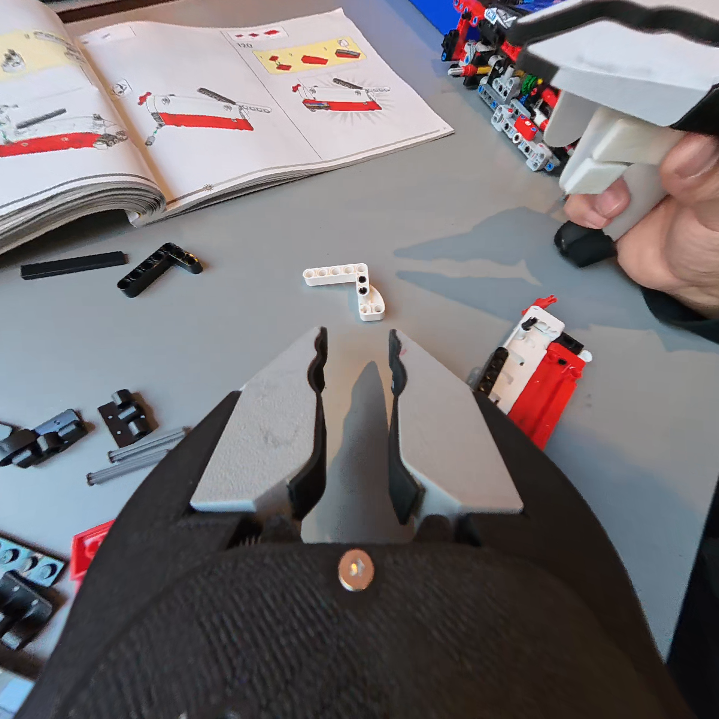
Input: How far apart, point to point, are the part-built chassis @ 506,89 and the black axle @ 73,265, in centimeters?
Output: The black axle @ 73,265 lies at a distance from the part-built chassis @ 506,89 of about 37.2 centimeters.
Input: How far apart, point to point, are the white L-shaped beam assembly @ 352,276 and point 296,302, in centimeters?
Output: Point 296,302 lies at a distance from the white L-shaped beam assembly @ 352,276 of about 3.8 centimeters.
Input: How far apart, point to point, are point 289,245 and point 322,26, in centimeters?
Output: Point 322,26 lies at a distance from point 289,245 of about 28.0 centimeters.
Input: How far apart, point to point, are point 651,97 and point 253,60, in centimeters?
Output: Point 253,60 lies at a distance from point 651,97 of about 30.3 centimeters.
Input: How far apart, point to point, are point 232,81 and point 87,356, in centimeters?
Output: Point 87,356 lies at a distance from point 232,81 of about 24.4 centimeters.
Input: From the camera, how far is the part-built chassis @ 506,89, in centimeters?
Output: The distance between the lens and the part-built chassis @ 506,89 is 28.0 centimeters.
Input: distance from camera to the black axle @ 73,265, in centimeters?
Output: The estimated depth of the black axle @ 73,265 from the camera is 16.7 centimeters.
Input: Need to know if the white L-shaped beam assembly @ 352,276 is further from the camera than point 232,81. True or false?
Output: False.
